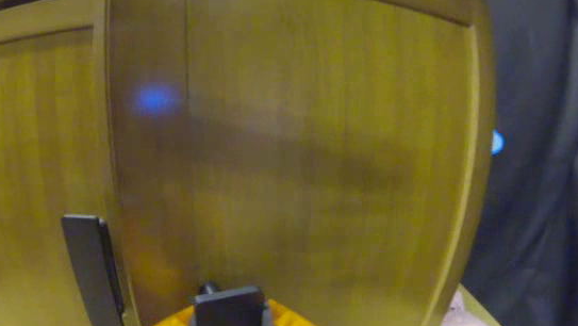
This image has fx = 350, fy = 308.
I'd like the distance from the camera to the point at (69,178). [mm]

208 mm.

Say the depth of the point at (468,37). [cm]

22.0 cm.

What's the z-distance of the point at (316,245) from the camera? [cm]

21.5 cm.

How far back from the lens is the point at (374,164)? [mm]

215 mm.

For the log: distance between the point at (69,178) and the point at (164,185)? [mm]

110 mm.

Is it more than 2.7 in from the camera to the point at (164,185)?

Yes.

